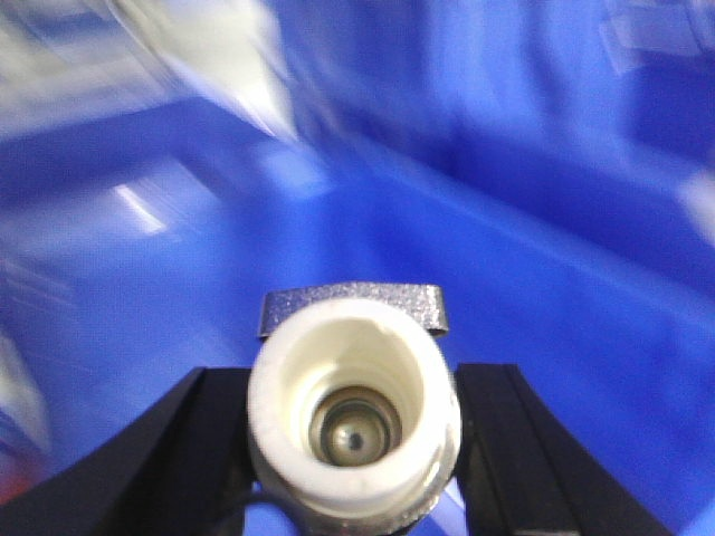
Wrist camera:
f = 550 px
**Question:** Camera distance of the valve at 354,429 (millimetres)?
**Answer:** ~99 mm

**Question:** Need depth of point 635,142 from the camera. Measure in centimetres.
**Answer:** ~68.5 cm

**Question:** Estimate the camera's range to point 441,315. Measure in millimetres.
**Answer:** ~109 mm

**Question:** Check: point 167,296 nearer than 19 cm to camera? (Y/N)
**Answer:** N

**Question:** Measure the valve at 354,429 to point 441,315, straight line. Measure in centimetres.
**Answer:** ~2.8 cm

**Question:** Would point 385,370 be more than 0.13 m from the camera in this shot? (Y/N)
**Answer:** N

